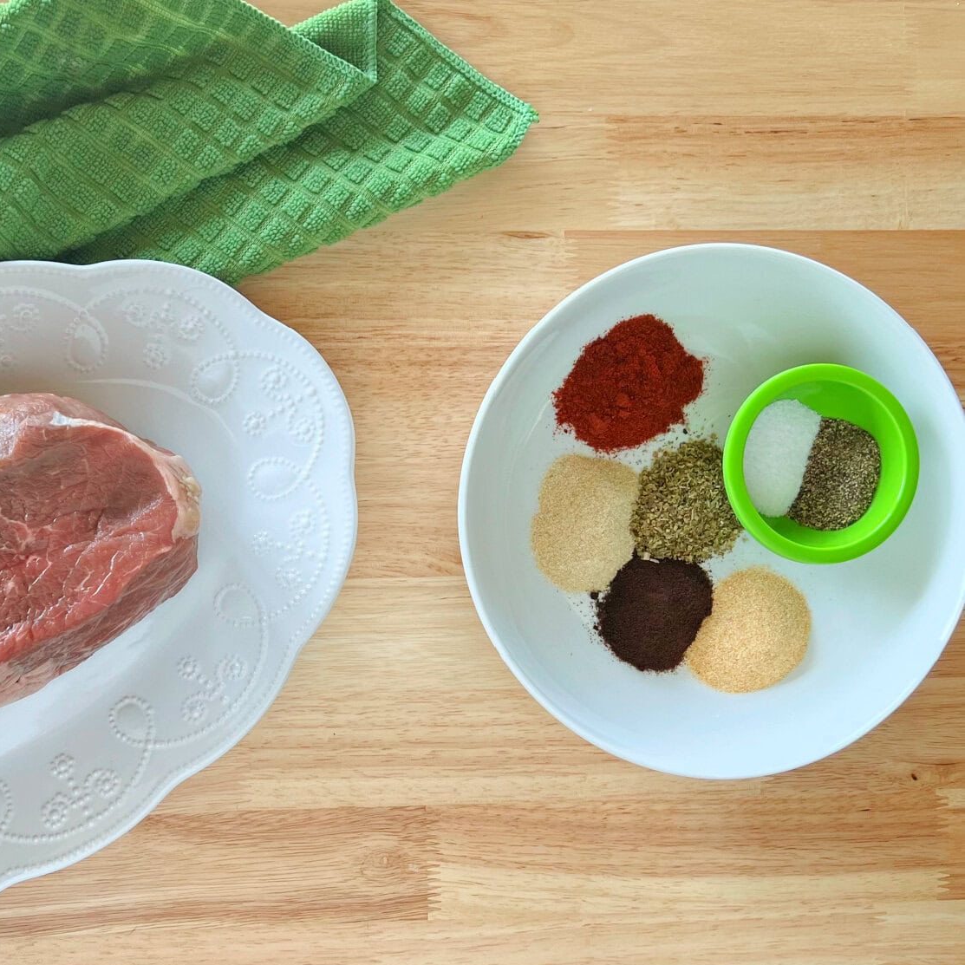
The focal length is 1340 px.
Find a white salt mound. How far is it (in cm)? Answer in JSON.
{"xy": [778, 454], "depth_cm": 49.6}
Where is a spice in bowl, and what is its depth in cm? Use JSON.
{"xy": [629, 385], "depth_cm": 50.1}
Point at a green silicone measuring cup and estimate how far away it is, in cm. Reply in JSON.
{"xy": [839, 405], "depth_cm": 49.6}
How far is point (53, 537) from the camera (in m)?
0.446
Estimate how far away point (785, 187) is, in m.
0.509
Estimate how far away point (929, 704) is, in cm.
53.0
